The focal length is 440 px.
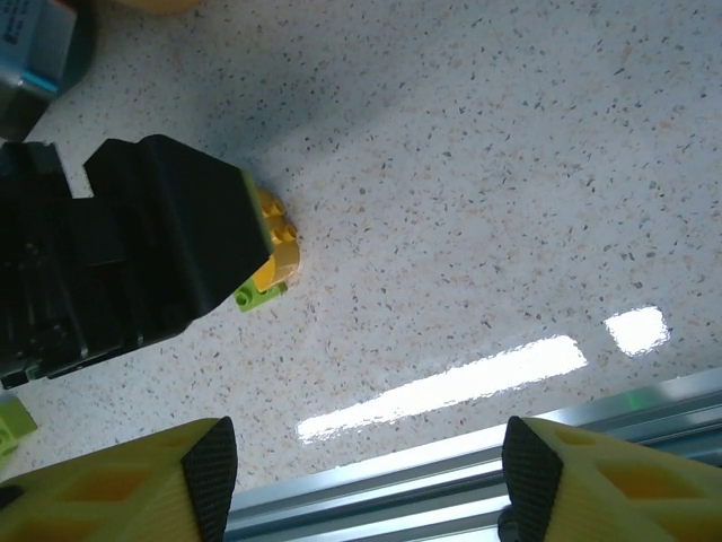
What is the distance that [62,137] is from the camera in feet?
0.984

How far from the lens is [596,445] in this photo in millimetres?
74

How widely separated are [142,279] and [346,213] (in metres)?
0.140

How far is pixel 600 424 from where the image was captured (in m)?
0.236

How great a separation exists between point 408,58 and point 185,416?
275mm

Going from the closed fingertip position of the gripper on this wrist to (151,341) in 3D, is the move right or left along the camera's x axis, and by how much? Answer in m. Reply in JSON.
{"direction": "left", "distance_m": 0.063}

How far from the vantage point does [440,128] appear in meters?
0.231

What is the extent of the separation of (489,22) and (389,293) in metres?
0.148

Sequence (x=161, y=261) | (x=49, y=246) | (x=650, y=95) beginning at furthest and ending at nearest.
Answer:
(x=650, y=95) > (x=161, y=261) > (x=49, y=246)

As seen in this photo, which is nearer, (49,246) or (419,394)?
(49,246)

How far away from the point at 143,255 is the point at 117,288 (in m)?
0.013

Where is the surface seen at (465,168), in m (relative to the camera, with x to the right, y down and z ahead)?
(0.054, -0.056, 0.231)

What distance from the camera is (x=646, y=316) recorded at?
21.9cm

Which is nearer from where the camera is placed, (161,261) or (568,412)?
(161,261)

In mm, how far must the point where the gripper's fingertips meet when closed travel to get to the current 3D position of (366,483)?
217

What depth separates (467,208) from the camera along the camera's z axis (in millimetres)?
234

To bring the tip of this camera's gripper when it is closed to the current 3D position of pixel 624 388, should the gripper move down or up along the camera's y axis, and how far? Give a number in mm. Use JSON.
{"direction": "down", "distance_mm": 25}

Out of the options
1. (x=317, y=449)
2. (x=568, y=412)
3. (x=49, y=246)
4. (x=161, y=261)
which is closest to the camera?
(x=49, y=246)

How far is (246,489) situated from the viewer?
31.0 cm

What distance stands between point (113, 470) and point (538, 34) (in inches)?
9.40

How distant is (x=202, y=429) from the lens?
0.270 feet

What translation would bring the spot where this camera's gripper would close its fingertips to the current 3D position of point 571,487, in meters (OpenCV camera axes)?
(0.029, -0.003, -0.029)

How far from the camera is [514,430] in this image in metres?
0.086

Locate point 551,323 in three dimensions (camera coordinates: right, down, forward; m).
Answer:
(0.100, 0.025, 0.233)

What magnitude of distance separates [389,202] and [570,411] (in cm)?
15.1

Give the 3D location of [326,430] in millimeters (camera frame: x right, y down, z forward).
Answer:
(-23, 100, 283)
